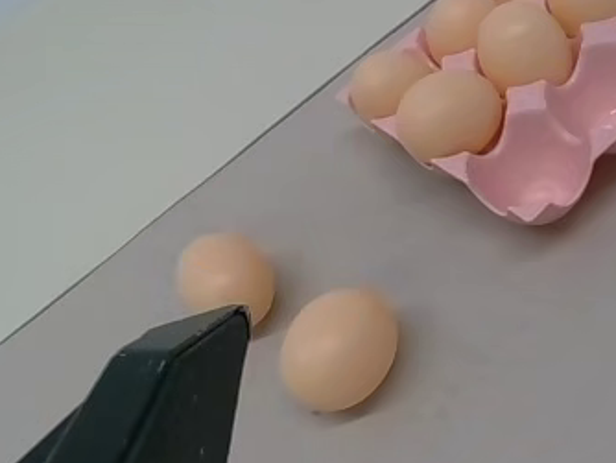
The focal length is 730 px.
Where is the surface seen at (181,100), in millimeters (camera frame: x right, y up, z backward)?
(-77, 81, -481)

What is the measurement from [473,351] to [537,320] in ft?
0.086

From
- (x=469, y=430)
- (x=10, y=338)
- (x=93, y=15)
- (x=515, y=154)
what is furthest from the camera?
(x=93, y=15)

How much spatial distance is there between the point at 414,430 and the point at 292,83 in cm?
25.4

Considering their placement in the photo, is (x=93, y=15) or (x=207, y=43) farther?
(x=93, y=15)

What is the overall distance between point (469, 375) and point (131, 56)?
1.293ft

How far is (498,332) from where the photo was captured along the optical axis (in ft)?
0.852

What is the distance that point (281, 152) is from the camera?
0.399 metres

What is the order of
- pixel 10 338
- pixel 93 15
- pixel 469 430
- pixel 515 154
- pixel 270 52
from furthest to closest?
1. pixel 93 15
2. pixel 270 52
3. pixel 10 338
4. pixel 515 154
5. pixel 469 430

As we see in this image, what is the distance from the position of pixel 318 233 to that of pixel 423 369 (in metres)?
0.100

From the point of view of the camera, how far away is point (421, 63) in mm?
341

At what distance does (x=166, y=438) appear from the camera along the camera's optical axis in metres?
0.073

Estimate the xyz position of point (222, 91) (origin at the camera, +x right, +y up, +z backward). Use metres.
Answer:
(-0.051, 0.086, -0.470)

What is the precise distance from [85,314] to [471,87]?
8.42 inches

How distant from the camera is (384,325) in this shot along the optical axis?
0.841ft

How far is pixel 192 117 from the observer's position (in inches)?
18.23

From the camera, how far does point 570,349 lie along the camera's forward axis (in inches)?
9.50

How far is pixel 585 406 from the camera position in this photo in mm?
224

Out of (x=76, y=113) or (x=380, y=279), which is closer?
(x=380, y=279)

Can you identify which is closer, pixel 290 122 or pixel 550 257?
pixel 550 257

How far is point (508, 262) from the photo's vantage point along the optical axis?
0.282 meters

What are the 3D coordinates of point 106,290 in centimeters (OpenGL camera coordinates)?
(-9.9, -3.0, -37.8)

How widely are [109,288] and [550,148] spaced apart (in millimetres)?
224
